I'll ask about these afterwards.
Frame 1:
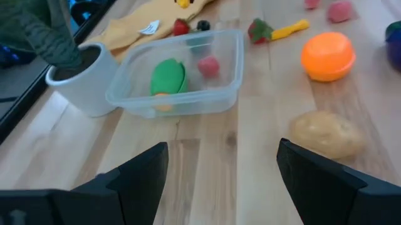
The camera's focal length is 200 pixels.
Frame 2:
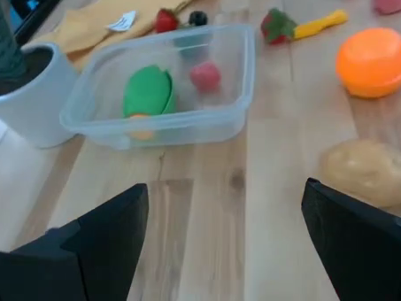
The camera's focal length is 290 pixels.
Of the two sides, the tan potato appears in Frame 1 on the right.
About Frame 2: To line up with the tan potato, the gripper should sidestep right.
